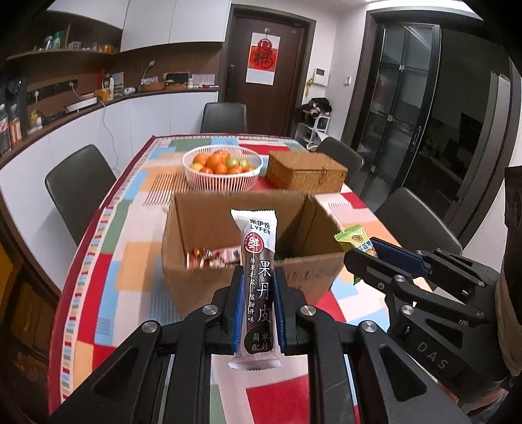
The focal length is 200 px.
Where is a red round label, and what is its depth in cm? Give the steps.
Pixel: (254, 245)
Edges: (246, 236), (261, 251)
Span in pixels = √((261 - 246)² + (251 - 236)²) = 21 px
Real span ≈ 1.3 cm
Depth = focal length × real span / span in pixels = 200 × 1.3 / 21 = 12.4 cm
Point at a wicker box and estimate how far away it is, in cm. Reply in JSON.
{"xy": [309, 173], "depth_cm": 56.7}
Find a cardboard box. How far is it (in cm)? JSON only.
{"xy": [200, 219], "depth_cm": 31.9}
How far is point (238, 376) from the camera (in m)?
0.220
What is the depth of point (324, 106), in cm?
186.5
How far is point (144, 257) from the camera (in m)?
0.354
